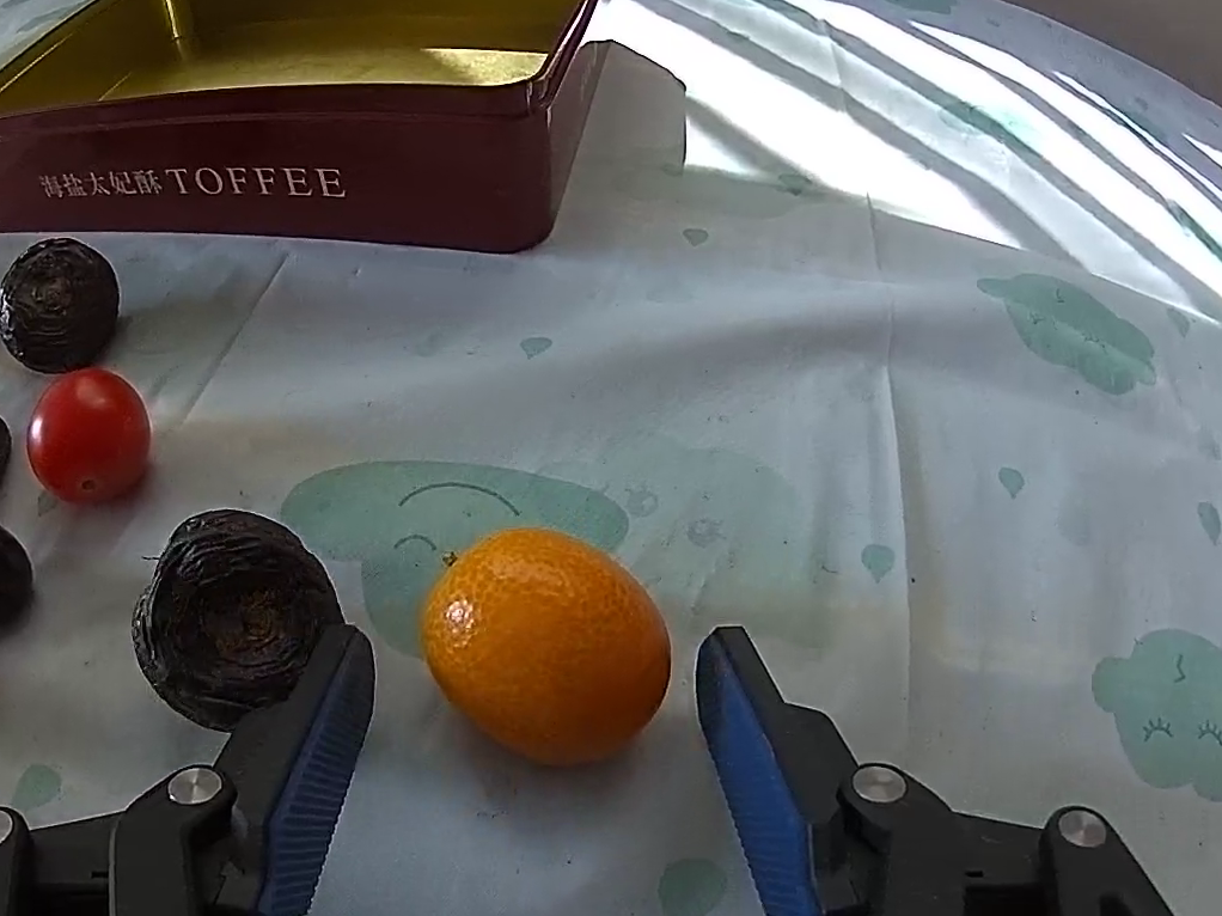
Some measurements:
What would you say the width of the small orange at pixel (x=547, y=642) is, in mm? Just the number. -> 39
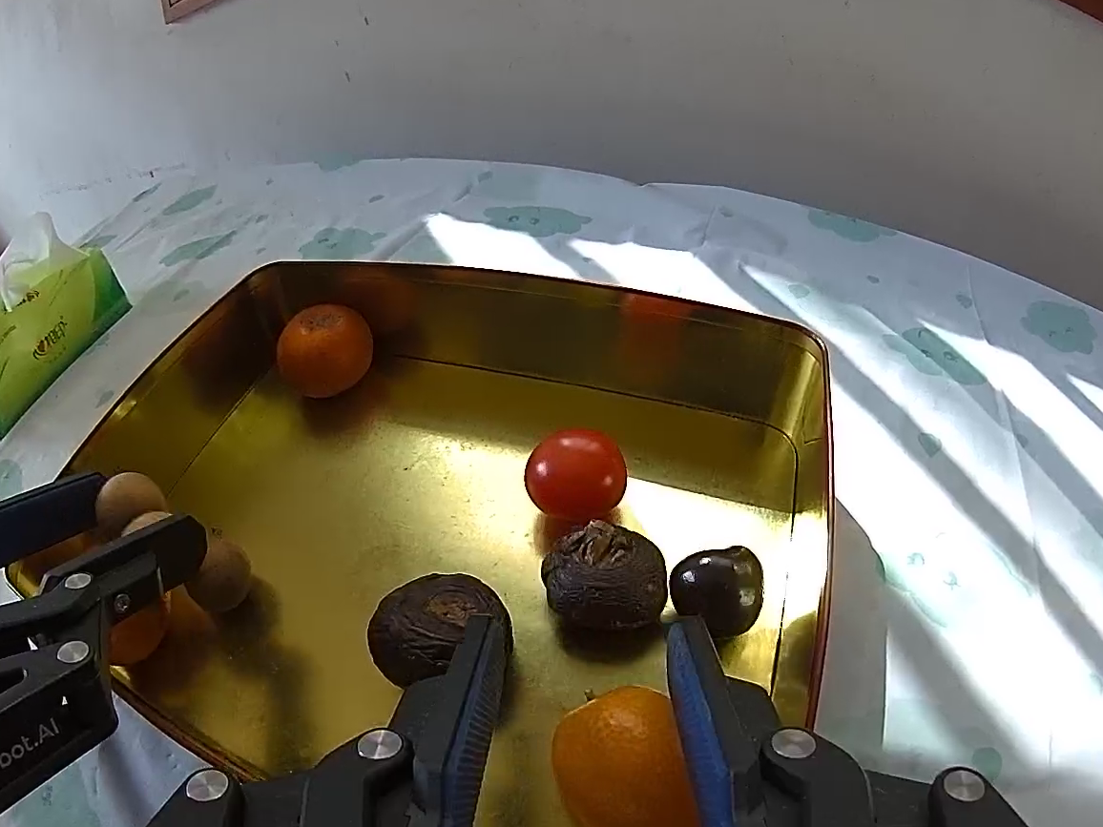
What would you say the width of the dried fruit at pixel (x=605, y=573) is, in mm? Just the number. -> 34
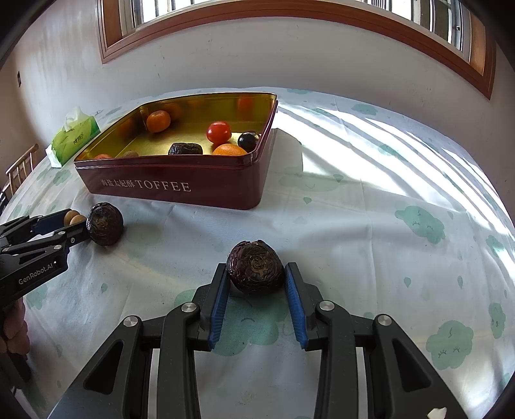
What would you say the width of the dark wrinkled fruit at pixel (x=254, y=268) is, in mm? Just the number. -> 30
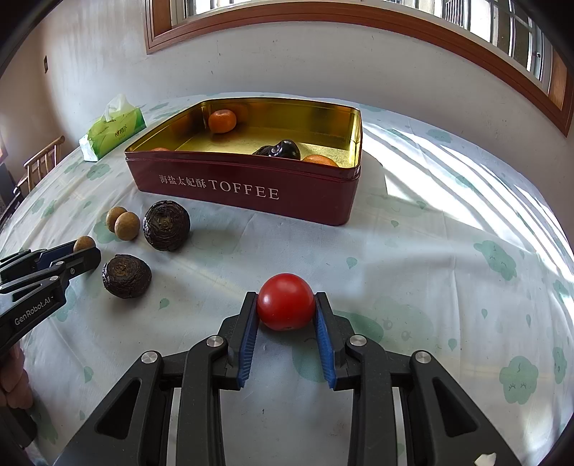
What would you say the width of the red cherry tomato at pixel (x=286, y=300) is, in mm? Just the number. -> 29
